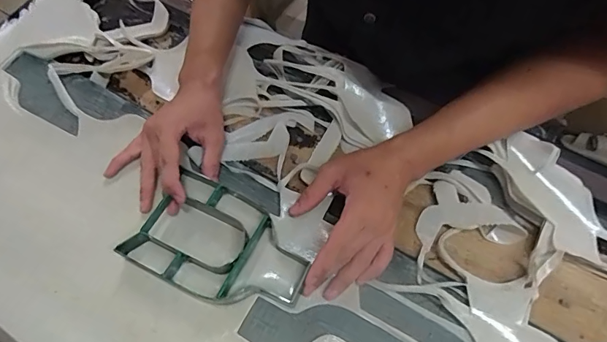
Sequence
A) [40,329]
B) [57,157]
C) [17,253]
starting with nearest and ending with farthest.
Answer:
[40,329] < [17,253] < [57,157]

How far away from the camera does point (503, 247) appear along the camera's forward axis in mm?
450

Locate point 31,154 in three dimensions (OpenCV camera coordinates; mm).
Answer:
(-333, -20, 509)

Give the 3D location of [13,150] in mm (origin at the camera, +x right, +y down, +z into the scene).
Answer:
(-357, -26, 513)

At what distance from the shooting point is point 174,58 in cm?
56.8

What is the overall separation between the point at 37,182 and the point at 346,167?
1.189 ft

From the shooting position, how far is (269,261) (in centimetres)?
42.2

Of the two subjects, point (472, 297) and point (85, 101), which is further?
point (85, 101)

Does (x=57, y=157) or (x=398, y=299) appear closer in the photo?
(x=398, y=299)

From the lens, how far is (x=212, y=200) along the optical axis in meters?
0.437

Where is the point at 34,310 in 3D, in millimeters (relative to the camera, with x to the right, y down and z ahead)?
(-267, 138, 416)

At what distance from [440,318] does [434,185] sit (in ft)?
0.467

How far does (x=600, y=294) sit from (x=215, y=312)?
385mm

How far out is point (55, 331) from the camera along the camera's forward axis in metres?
0.408

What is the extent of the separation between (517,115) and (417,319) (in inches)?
8.61

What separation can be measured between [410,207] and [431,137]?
0.084 m

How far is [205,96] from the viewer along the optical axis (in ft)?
1.579

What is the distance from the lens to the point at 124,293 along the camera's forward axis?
0.432 meters

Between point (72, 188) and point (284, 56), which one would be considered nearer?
point (72, 188)

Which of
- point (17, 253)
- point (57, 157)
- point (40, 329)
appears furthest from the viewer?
point (57, 157)

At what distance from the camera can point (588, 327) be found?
1.350ft

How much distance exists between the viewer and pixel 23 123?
20.88 inches

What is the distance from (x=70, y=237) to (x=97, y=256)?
4.1cm
